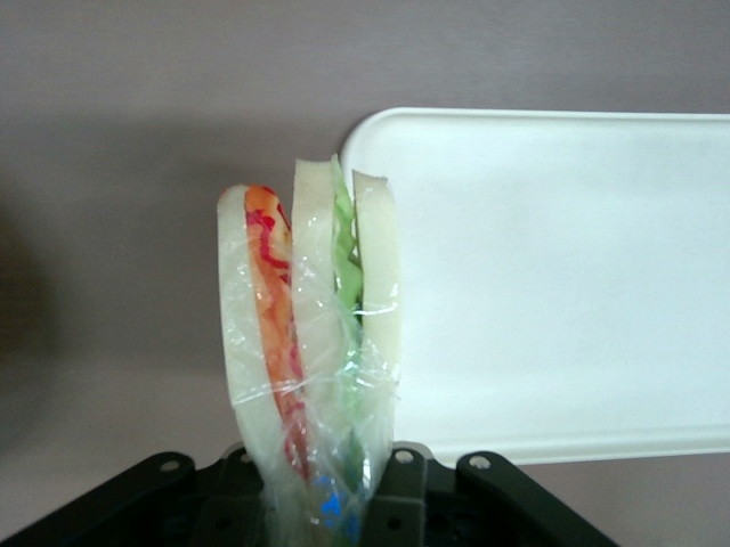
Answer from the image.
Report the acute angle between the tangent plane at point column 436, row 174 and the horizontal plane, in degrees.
3
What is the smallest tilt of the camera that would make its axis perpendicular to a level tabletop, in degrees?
22
